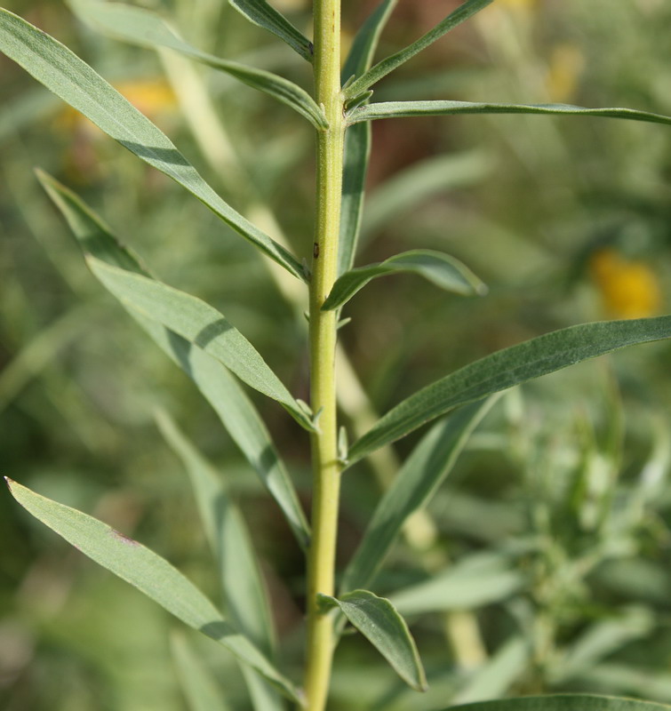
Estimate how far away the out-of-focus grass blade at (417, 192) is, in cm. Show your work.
Edge pixels: (361, 223), (492, 156)
Physical size ≈ 4.6 cm
Size in the image = √((492 - 361)² + (223 - 156)²) = 147 px
Focal length ≈ 1760 px
Depth = focal length · physical size / size in the image = 1760 · 4.6 / 147 = 55.1 cm
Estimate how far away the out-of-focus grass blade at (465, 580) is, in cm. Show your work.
Edge pixels: (403, 615), (508, 564)
Physical size ≈ 2.4 cm
Size in the image = √((508 - 403)² + (615 - 564)²) = 117 px
Depth = focal length · physical size / size in the image = 1760 · 2.4 / 117 = 36.1 cm
